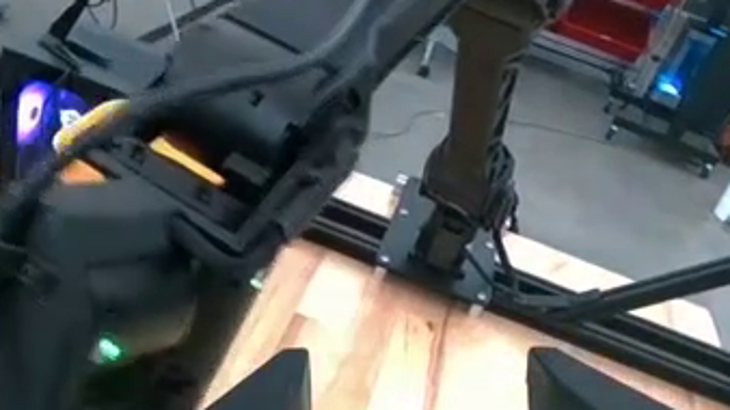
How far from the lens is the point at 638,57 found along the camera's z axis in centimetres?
425.5

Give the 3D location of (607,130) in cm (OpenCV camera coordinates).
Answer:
(131.6, -39.8, 384.1)

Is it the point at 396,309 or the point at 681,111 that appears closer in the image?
the point at 396,309

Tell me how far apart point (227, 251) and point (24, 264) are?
0.065 metres

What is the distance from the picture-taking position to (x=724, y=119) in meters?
3.767

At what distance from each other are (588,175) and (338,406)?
299.8 centimetres

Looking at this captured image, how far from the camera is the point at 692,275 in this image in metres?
0.672

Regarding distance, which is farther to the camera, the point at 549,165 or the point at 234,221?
the point at 549,165

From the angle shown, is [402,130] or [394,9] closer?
[394,9]

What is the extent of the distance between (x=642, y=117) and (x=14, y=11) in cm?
312.4

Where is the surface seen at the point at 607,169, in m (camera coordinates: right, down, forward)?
(1.204, -0.172, 3.497)

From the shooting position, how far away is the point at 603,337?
2.411 ft

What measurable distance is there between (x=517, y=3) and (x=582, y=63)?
13.986 ft

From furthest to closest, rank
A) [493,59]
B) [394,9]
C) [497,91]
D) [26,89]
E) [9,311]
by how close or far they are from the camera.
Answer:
[26,89], [497,91], [493,59], [394,9], [9,311]

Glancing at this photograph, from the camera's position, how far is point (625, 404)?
0.267 feet

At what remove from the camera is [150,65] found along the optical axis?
136.2cm

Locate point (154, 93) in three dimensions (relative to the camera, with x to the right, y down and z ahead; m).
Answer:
(-0.079, -0.041, 0.264)

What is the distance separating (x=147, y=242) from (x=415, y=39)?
0.161 m

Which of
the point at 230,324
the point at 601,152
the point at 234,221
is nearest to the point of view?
the point at 234,221

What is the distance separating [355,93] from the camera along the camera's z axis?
270 millimetres

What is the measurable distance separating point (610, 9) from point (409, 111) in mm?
1694

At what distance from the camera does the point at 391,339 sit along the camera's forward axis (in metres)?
0.651

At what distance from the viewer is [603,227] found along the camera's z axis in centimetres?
294.5
